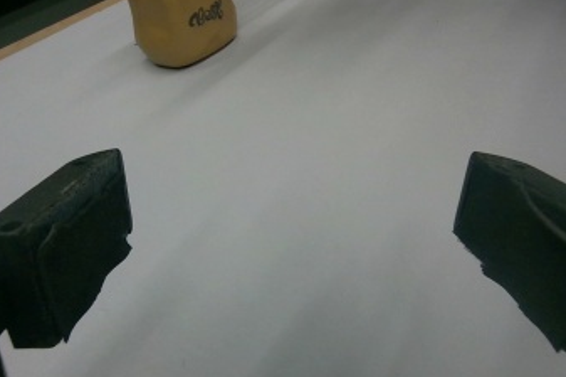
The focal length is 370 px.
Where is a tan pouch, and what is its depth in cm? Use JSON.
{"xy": [182, 9], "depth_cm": 25.9}
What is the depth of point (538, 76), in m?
0.220
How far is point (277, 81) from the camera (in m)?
0.256
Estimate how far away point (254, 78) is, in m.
0.265
